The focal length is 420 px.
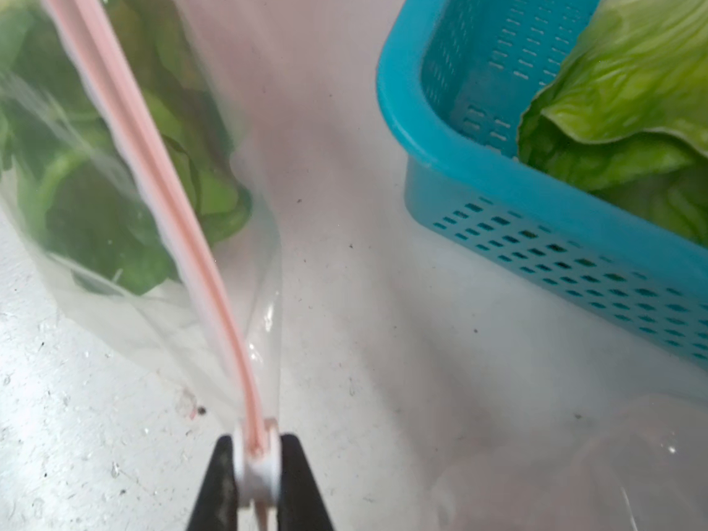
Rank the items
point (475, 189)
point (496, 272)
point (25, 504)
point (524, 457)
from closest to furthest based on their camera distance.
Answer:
1. point (475, 189)
2. point (25, 504)
3. point (524, 457)
4. point (496, 272)

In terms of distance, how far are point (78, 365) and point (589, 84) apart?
0.840ft

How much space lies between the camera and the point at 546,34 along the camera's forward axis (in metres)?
0.289

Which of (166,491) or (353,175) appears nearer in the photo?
(166,491)

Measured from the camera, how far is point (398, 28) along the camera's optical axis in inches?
5.68

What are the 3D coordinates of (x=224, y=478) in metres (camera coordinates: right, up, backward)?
(-0.025, -0.037, -0.078)

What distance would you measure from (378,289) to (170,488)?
0.432ft

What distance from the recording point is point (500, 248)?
0.215m

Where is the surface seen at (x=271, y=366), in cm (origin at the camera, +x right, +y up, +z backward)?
(-4.2, -4.6, -20.4)

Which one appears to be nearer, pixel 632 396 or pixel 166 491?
pixel 166 491

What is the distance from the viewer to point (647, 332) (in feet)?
0.767

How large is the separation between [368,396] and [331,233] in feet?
0.255

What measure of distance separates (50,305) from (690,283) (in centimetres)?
25.1

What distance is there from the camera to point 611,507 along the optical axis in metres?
0.223

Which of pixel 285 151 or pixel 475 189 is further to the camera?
pixel 285 151

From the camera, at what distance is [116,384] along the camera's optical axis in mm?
186

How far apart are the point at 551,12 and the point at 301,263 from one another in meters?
0.230

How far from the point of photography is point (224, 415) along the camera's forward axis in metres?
0.194

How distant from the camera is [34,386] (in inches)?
6.95

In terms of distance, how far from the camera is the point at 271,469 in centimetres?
8.4

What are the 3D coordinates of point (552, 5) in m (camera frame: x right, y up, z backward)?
(0.126, 0.160, -0.297)

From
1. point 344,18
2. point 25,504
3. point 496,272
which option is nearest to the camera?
point 25,504

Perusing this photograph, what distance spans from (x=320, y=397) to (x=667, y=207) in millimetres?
157
